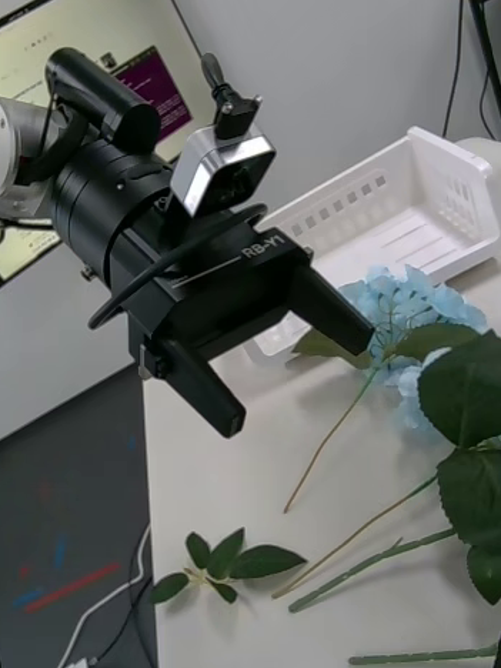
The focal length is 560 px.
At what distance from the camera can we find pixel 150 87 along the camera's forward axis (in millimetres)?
2019

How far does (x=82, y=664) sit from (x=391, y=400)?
49.44 inches

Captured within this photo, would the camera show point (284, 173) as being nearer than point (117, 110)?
No

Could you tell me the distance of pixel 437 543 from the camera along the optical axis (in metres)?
0.460

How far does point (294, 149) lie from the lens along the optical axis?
7.921ft

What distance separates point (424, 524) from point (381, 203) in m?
0.588

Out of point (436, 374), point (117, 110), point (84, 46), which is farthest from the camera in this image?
point (84, 46)

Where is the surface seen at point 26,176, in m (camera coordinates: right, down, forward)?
(-0.149, -0.105, 0.374)

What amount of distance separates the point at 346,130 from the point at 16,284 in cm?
156.3

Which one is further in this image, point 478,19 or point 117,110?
point 478,19

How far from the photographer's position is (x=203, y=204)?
0.285 metres

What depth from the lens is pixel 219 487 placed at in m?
0.645

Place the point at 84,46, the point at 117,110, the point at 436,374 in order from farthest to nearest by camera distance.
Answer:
the point at 84,46
the point at 436,374
the point at 117,110

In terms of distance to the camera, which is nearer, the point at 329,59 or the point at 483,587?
the point at 483,587

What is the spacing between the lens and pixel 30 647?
1.646 m

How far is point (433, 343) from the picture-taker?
1.727ft

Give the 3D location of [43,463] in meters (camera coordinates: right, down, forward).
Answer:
(-0.945, 0.591, 2.503)

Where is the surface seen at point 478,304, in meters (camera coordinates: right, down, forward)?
(0.270, -0.034, 0.673)

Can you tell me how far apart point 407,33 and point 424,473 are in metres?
2.215

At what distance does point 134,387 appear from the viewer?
8.643ft

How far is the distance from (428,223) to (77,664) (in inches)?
53.95

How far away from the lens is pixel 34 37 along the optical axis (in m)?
1.826

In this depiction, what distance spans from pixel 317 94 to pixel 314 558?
216.6 centimetres
